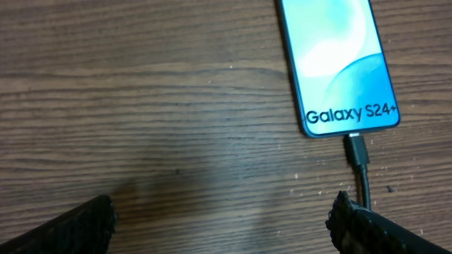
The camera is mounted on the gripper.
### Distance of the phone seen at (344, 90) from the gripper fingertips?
approximately 12.4 cm

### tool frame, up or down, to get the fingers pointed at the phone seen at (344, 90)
up

